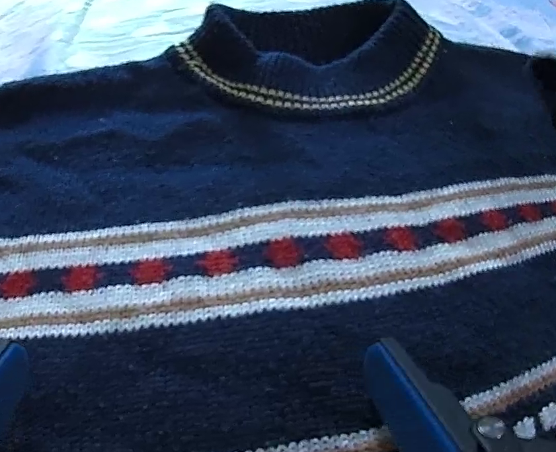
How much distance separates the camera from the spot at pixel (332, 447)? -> 10.1 centimeters
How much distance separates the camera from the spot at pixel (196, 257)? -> 13.8 centimeters
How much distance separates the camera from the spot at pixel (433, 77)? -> 22.2 centimeters
